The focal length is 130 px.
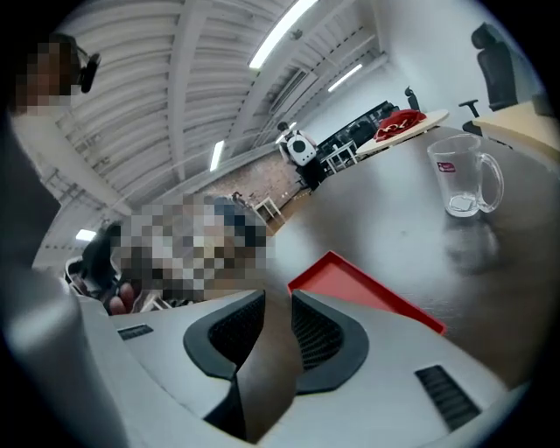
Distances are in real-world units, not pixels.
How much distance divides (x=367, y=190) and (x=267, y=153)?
5.851 m

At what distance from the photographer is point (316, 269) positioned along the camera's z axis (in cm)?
26.3

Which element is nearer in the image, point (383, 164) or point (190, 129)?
point (383, 164)

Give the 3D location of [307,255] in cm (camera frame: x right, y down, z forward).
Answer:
(7.5, 8.2, 34.4)

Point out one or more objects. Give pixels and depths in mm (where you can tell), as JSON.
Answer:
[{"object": "glass cup", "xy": [464, 179]}, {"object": "red tray", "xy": [368, 288], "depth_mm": 166}]

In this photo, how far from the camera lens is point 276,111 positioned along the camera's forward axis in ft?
10.731

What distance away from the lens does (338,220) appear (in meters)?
0.384

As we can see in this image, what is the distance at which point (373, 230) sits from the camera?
0.830 feet

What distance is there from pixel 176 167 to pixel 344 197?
3869 mm

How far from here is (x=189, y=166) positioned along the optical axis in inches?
129.73

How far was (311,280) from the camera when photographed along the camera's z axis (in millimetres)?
257

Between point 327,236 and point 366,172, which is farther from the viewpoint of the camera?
point 366,172

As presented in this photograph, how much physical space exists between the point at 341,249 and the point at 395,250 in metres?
0.112

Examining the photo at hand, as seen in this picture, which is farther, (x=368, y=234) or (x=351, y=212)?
(x=351, y=212)

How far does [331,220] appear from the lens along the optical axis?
407mm

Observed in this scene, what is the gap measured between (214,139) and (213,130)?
441 millimetres

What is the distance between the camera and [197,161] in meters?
3.377

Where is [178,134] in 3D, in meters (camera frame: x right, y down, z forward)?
(-1.871, -1.696, 1.826)
